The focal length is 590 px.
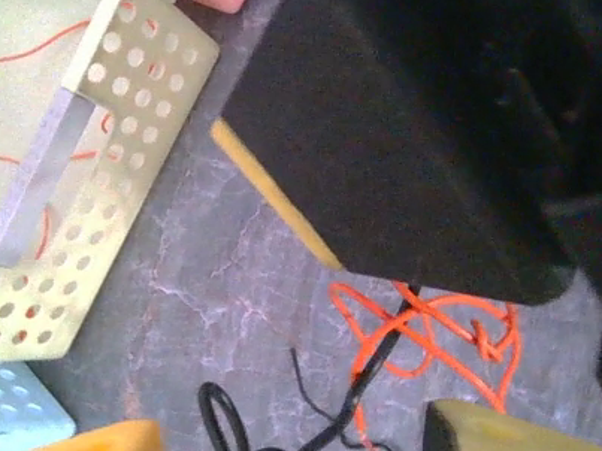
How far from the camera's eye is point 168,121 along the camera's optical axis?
0.298 m

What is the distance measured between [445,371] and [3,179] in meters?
0.299

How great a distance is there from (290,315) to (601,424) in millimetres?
126

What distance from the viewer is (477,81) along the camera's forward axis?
0.237 feet

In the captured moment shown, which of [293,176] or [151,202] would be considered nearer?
[293,176]

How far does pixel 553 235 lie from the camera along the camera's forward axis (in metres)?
0.083

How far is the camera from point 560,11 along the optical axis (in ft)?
0.199

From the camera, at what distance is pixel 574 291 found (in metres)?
0.213

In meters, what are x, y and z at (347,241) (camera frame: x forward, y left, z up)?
(0.096, -0.008, -0.003)

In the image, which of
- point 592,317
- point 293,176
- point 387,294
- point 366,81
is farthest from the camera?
point 387,294

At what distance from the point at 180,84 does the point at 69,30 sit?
0.402 ft

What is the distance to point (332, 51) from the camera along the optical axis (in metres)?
0.070

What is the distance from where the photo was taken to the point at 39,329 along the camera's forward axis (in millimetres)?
291

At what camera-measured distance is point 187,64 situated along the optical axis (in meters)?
0.291

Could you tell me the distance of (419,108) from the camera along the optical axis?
0.070m

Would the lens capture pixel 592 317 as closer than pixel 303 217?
No

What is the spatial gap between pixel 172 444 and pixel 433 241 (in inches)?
9.30

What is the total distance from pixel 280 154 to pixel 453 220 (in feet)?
0.090

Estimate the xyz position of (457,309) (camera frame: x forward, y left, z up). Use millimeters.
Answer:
(231, -61, -33)

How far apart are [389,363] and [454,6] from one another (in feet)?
0.616

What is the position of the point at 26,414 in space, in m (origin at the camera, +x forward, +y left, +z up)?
(0.288, 0.137, -0.094)

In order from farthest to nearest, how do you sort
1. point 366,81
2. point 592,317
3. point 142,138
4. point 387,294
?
1. point 142,138
2. point 387,294
3. point 592,317
4. point 366,81

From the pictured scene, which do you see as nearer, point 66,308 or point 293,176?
point 293,176
